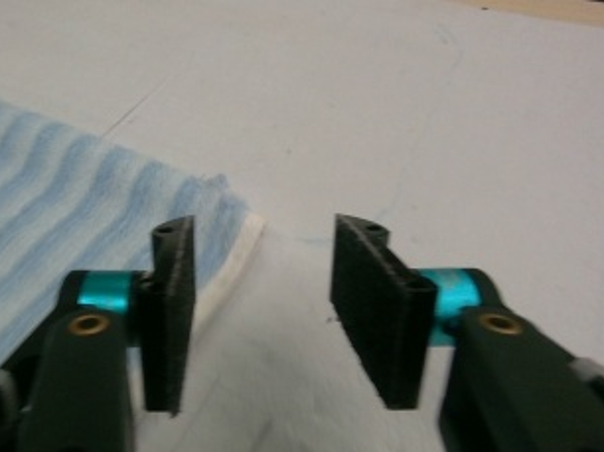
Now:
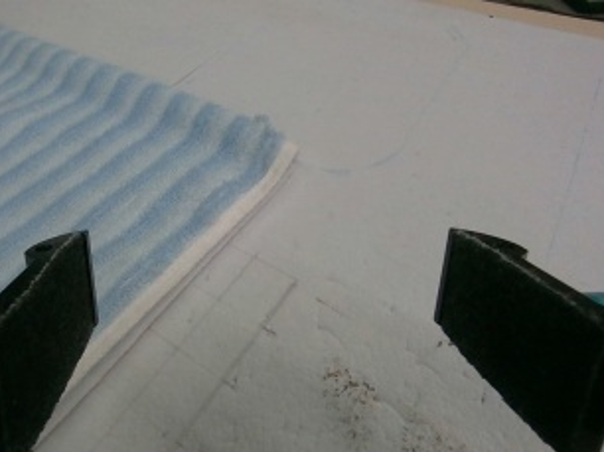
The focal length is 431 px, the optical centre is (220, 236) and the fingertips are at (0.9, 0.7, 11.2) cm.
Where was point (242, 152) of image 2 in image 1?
[194, 229]
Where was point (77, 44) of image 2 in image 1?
out of view
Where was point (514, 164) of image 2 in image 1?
[534, 216]
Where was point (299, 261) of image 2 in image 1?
[273, 386]
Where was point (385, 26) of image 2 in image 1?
[363, 32]
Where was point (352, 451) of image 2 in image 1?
out of view
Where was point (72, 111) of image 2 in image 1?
out of view
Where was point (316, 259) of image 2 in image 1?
[297, 384]
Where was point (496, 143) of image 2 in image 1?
[508, 185]
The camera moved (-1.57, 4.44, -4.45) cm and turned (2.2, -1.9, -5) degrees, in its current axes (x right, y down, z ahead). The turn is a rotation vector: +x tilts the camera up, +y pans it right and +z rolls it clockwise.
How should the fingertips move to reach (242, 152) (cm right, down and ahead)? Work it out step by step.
Match in image 1: (194, 229)
Lens distortion: small
With the camera's turn undone = (194, 229) rotated by (-2.2, 1.9, 5) degrees = (208, 244)
Parallax in y = 244 - 152 = 92 px
Pixels from centre = 244 - 236 = 8 px
Depth = (focal length * move down - pixels from centre * move ahead) / parallax = (431 * 4.44 - 8 * (-4.45)) / 92 = (1913.64 - (-35.6)) / 92 = 1949.24 / 92 = 21.2 cm
Right of the camera = (x - centre x) * depth / focal length = (242 - 220) * 21.2 / 431 = 1.1 cm
Down from the camera = (y - centre y) * depth / focal length = (152 - 236) * 21.2 / 431 = -4.1 cm
From the fingertips = (right, down, depth) - fingertips = (1.1, -4.1, 21.2) - (0.9, 0.7, 11.2) = (0.2, -4.8, 10.0) cm
Between the fingers? no
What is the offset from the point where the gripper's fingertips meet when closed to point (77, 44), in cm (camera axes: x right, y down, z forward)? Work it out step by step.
Match in image 1: out of view, so can't triangulate
Depth ≈ 30.2 cm
Right of the camera ≈ -10.1 cm
Down from the camera ≈ -13.6 cm
From the fingertips = (right, down, depth) - fingertips = (-10.1, -13.6, 30.2) - (0.9, 0.7, 11.2) = (-11.0, -14.3, 19.0) cm
Between the fingers? no
